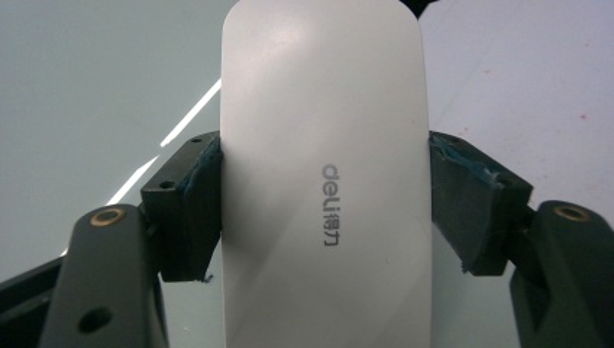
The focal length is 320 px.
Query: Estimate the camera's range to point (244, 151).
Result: 93 mm
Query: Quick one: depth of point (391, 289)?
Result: 95 mm
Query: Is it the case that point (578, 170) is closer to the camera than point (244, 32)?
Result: nope
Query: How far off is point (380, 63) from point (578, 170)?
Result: 182 mm
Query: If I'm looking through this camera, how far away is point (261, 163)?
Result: 93 mm
